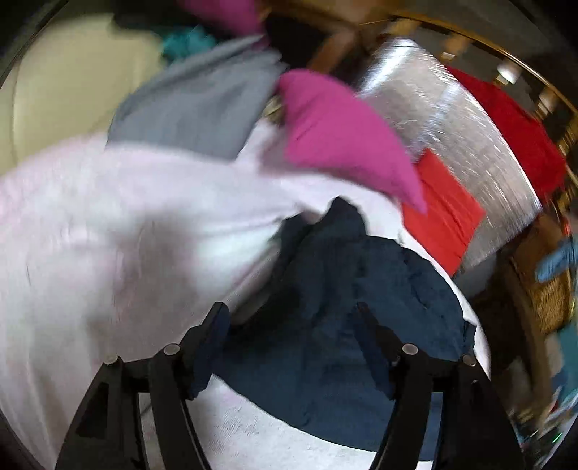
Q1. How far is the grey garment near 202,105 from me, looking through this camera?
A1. 30.8 cm

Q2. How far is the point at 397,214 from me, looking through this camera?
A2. 51.2 cm

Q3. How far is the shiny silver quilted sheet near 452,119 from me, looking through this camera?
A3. 57.2 cm

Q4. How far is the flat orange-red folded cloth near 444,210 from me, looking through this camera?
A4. 66.2 cm

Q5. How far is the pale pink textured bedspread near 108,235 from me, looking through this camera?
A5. 17.2 cm

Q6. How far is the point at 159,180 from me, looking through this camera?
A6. 25.2 cm

